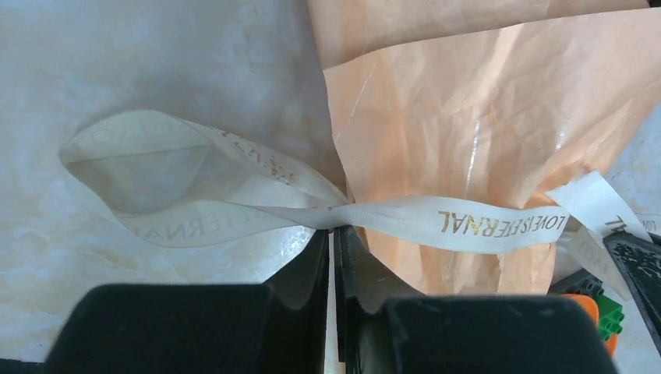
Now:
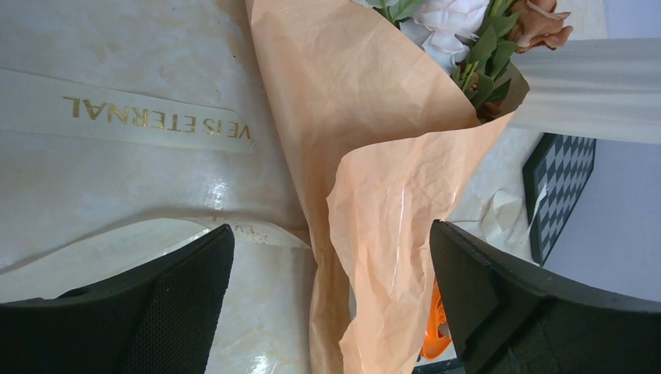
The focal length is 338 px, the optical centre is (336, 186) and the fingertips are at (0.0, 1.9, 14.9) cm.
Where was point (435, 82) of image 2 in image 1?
out of view
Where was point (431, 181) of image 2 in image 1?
[523, 109]
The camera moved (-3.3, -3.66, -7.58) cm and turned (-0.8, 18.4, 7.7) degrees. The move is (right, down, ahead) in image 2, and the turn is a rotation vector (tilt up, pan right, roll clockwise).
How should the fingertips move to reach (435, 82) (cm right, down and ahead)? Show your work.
Same point in image 1: out of view, so can't triangulate
Depth ~ 22.9 cm
Right of the camera = (x - centre x) * depth / focal length = (435 - 336) * 22.9 / 338 = 6.7 cm
Down from the camera = (y - centre y) * depth / focal length = (82 - 186) * 22.9 / 338 = -7.0 cm
From the fingertips = (right, down, depth) - fingertips = (6.7, -7.0, 22.9) - (0.0, 1.9, 14.9) = (6.7, -8.9, 8.0) cm
Between the fingers? no
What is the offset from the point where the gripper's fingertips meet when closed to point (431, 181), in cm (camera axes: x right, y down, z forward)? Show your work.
Same point in image 1: (523, 109)
Lens distortion: small
Without the rotation = (523, 109) rotated by (0.8, -18.4, -7.7) degrees = (389, 97)
Parallax in y = 97 - 181 = -84 px
Pixels from centre = 97 - 186 = -89 px
Depth = (focal length * move down - pixels from centre * move ahead) / parallax = (338 * (-3.66) - (-89) * (-7.58)) / (-84) = (-1237.08 - 674.62) / (-84) = -1911.7 / (-84) = 22.8 cm
Right of the camera = (x - centre x) * depth / focal length = (431 - 336) * 22.8 / 338 = 6.4 cm
Down from the camera = (y - centre y) * depth / focal length = (181 - 186) * 22.8 / 338 = -0.3 cm
From the fingertips = (right, down, depth) - fingertips = (6.4, -0.3, 22.8) - (0.0, 1.9, 14.9) = (6.4, -2.2, 7.9) cm
Between the fingers? no
